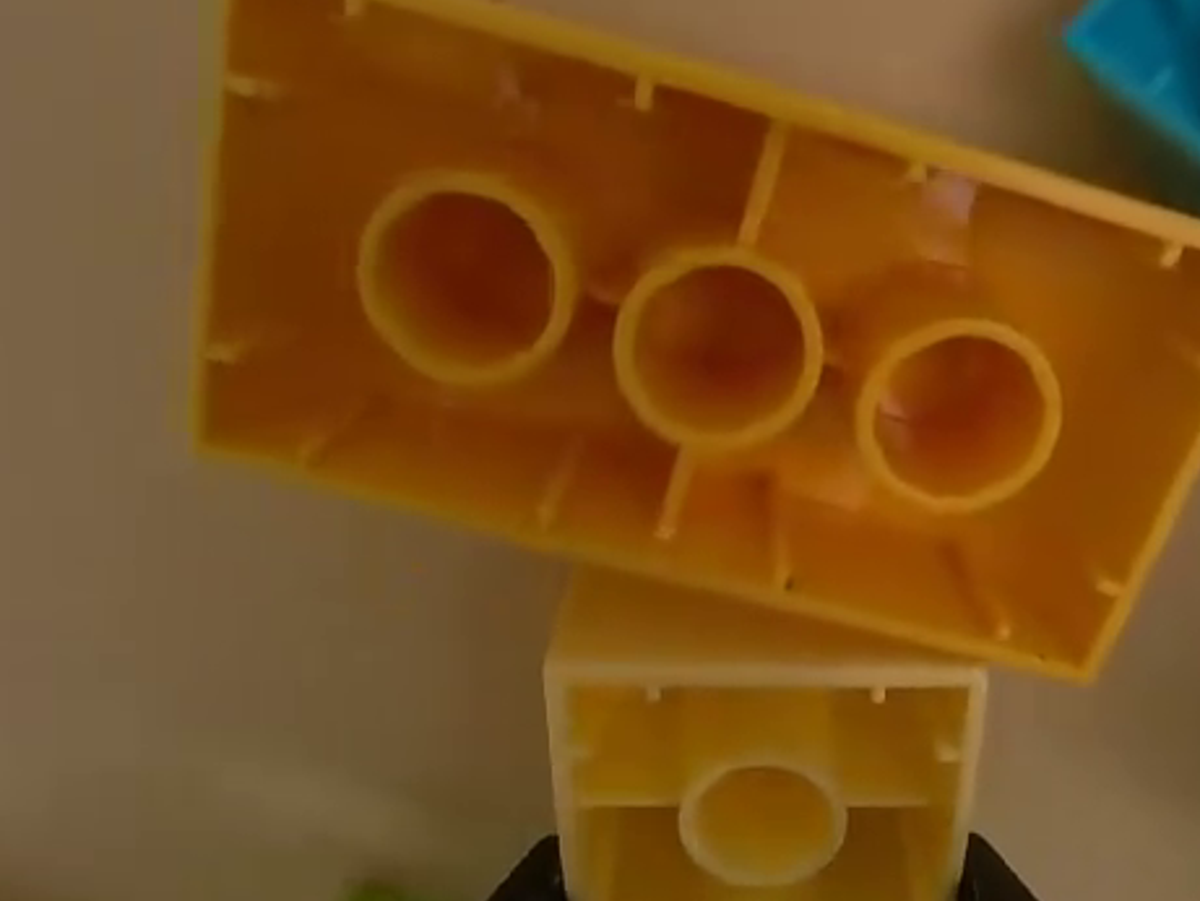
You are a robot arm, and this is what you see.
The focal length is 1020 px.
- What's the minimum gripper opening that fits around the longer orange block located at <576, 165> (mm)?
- Close to 32 millimetres.
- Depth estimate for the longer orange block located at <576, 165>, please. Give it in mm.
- Close to 67 millimetres.
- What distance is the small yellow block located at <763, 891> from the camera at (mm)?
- The camera is 84 millimetres from the small yellow block located at <763, 891>.
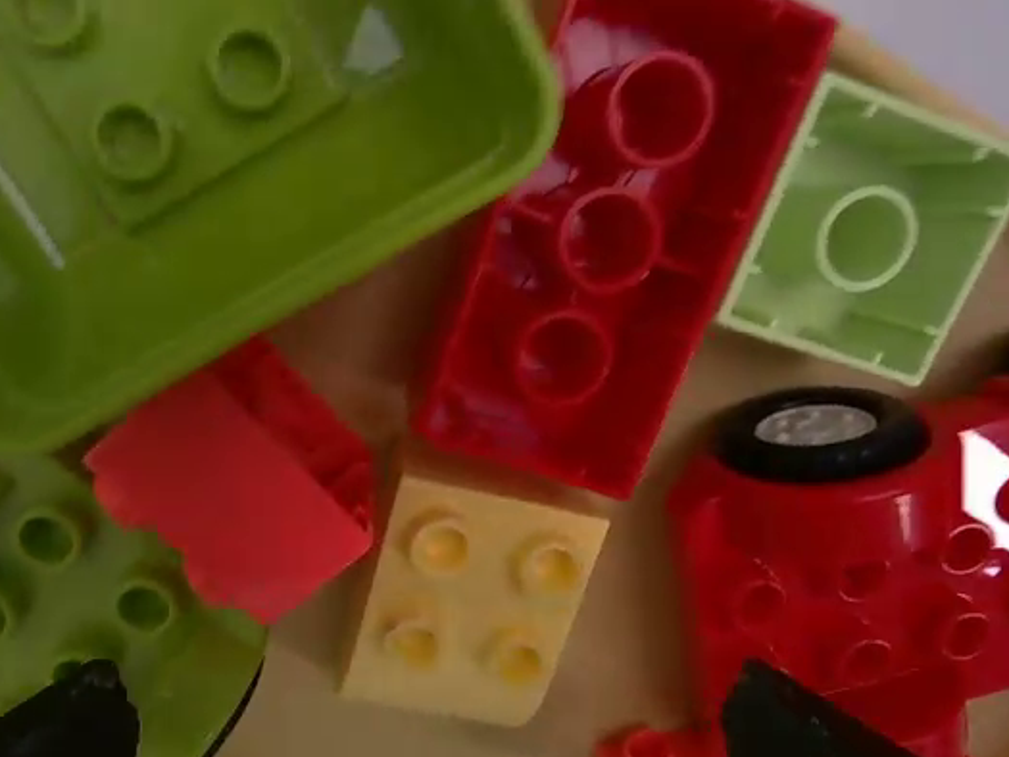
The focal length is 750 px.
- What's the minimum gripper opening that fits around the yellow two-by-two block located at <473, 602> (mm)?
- Close to 33 millimetres.
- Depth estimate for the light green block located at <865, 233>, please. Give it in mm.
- Close to 99 millimetres.
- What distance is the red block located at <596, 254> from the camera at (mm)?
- The camera is 98 millimetres from the red block located at <596, 254>.
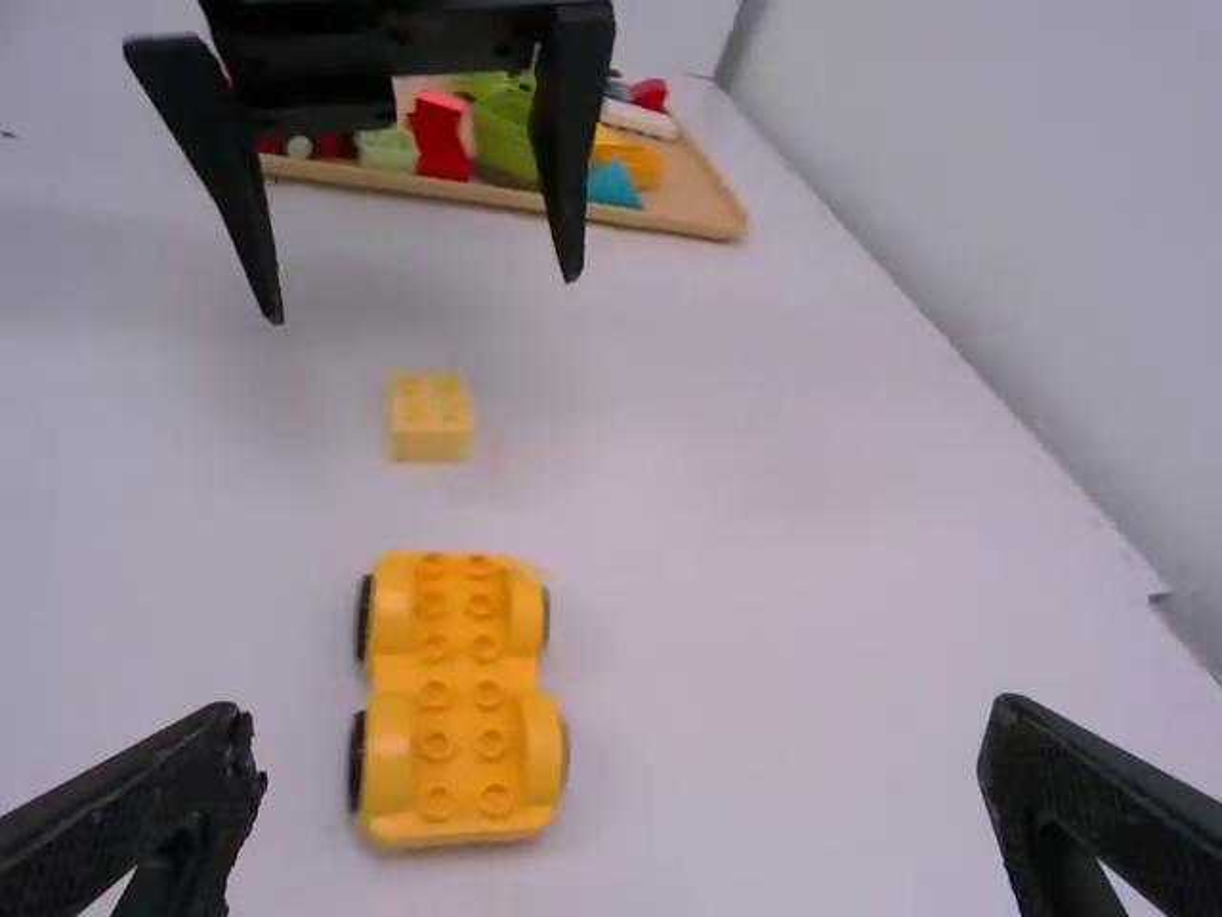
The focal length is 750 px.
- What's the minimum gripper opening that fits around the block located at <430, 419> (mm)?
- Close to 34 millimetres.
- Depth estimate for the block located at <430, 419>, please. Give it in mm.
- Close to 306 millimetres.
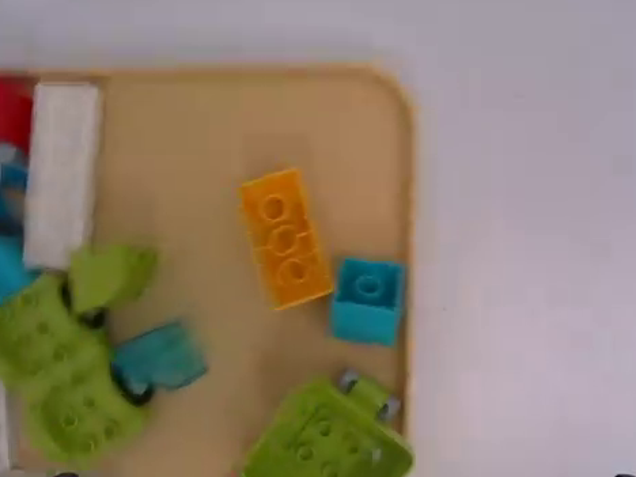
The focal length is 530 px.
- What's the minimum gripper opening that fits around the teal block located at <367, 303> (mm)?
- Close to 34 millimetres.
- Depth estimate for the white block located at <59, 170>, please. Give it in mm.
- Close to 276 millimetres.
